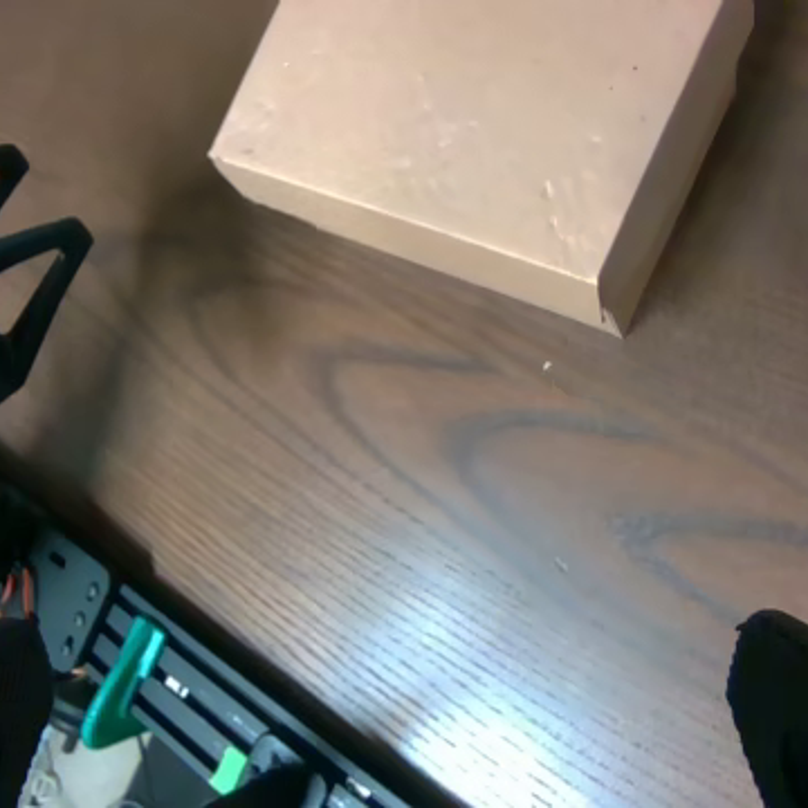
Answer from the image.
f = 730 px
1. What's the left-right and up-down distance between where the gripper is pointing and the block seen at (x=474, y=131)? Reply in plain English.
I'd say 3.6 centimeters to the right and 4.8 centimeters up.
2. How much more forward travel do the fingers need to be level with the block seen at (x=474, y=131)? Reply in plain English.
Approximately 23.9 centimeters.
